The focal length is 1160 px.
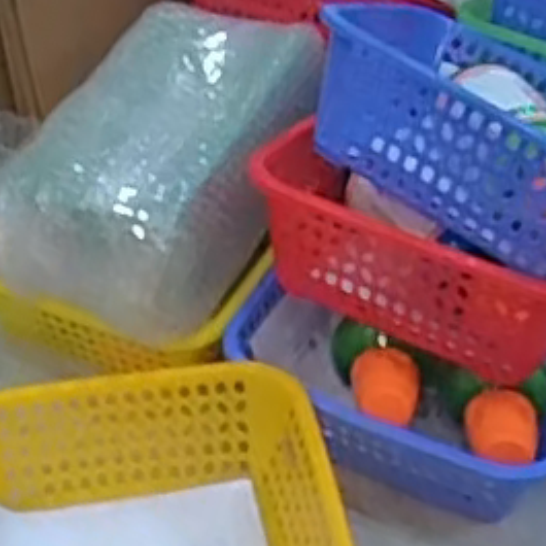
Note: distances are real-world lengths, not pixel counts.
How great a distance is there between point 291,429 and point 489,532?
0.135m

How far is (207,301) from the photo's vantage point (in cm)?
71.7

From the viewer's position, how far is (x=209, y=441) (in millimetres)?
743

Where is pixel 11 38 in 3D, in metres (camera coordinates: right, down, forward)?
(-0.227, -0.204, 0.981)

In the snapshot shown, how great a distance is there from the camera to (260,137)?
76.1 centimetres

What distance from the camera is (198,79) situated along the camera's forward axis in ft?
2.619

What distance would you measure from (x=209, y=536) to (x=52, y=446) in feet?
0.368

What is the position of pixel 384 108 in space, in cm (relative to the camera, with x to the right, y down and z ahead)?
(6.3, -9.5, 66.6)

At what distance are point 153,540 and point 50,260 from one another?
7.22 inches

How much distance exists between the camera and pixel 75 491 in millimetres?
748

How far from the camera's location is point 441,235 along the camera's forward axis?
0.691 meters

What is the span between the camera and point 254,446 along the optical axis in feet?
2.453

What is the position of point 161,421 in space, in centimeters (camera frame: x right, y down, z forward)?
(-7.0, 9.2, 73.2)

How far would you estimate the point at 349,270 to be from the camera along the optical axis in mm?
702

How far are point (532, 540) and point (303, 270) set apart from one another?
21.0 centimetres

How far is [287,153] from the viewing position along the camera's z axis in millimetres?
724

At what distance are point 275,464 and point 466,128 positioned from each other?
23.8 cm

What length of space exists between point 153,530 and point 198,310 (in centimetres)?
13.9
